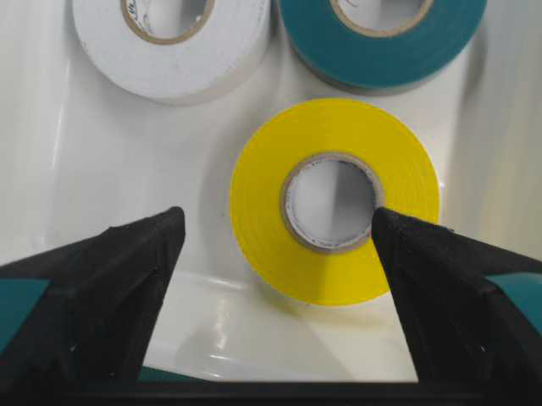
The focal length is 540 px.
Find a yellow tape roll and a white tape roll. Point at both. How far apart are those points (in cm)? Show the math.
Yellow tape roll: at (335, 127), depth: about 18.8 cm
White tape roll: at (190, 68), depth: about 19.5 cm
Offset in the image plane: about 5.6 cm
Depth offset = 19.5 - 18.8 = 0.7 cm
Straight-line distance = sqrt(offset in the image plane^2 + depth offset^2) = sqrt(5.6^2 + 0.7^2) = 5.6 cm
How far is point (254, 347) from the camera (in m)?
0.210
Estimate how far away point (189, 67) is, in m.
0.195
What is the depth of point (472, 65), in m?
0.200
